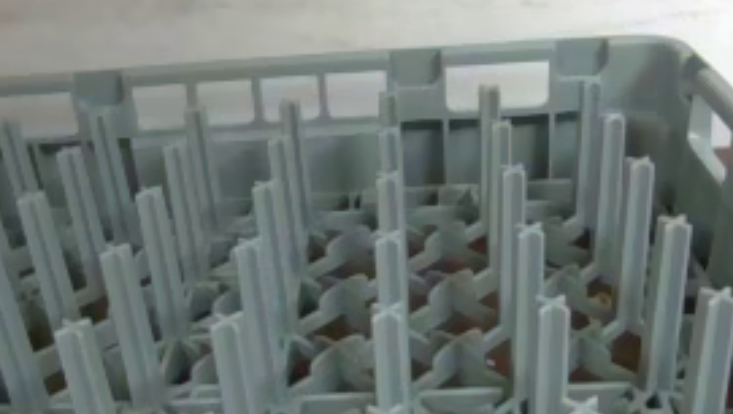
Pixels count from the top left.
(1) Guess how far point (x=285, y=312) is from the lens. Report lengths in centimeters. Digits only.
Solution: 41.4
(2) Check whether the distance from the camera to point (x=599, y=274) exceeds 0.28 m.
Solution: yes
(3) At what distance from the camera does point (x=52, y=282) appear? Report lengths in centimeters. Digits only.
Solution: 42.9
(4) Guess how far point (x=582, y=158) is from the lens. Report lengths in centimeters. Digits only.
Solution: 50.6
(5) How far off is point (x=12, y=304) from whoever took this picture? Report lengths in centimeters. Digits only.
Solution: 35.4
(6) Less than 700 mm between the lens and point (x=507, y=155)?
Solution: yes
